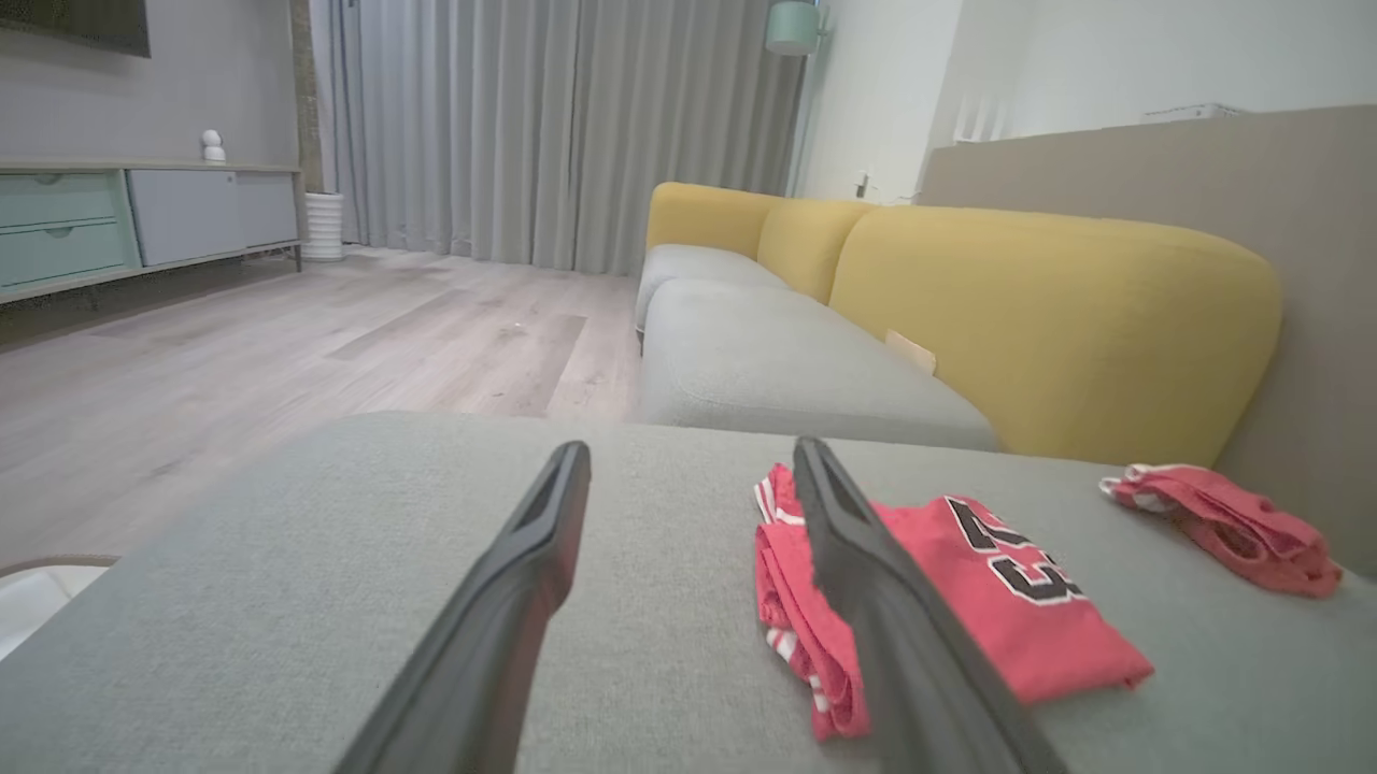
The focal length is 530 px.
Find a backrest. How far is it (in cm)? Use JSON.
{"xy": [1097, 324], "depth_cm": 74.1}
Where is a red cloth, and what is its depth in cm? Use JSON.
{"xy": [1264, 544], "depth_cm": 40.8}
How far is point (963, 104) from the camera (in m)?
1.791
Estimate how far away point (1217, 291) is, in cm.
68.8
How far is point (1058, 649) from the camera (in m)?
0.287
